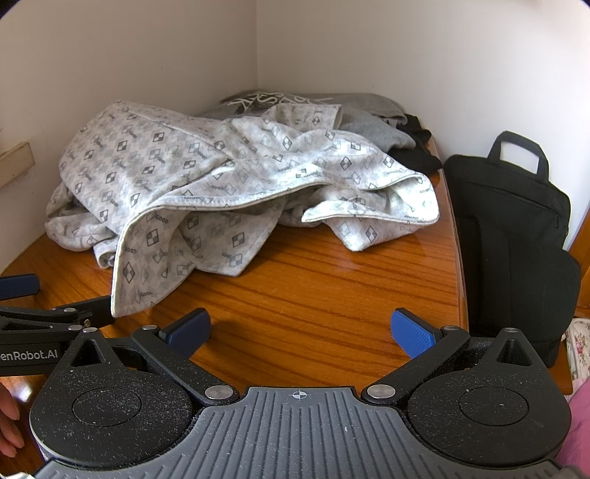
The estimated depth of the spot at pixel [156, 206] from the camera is 165 mm.
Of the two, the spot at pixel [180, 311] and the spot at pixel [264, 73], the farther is the spot at pixel [264, 73].
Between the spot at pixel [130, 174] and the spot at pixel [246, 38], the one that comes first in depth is the spot at pixel [130, 174].
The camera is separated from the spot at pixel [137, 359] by 83 mm.
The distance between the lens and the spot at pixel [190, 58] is 383 mm.
